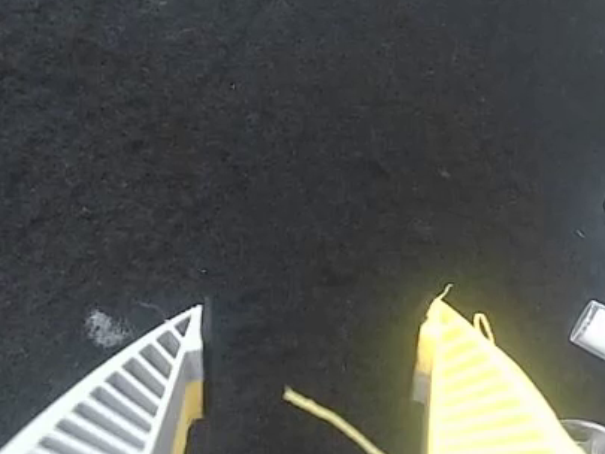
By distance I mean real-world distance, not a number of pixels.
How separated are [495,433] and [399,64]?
9.35 inches

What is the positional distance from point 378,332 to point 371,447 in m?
0.039

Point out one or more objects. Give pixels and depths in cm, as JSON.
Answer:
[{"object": "black table", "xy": [51, 75], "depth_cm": 24.4}]

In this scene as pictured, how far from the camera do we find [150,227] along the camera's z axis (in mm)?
223

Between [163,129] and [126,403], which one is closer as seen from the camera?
[126,403]

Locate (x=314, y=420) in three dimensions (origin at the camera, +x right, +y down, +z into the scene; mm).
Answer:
(4, 59, 206)

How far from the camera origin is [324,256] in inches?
9.44

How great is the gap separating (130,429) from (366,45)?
247 mm

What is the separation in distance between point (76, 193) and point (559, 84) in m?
0.247

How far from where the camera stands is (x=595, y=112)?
0.344m

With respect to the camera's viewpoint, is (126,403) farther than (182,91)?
No

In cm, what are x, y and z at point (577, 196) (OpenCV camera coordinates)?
(12.1, -1.3, 30.2)

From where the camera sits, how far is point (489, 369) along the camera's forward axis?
0.115 m

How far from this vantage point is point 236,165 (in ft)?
0.817

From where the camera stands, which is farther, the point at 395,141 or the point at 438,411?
the point at 395,141

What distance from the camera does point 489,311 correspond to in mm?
251

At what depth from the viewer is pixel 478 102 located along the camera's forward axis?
317mm

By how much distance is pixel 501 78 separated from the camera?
0.333m
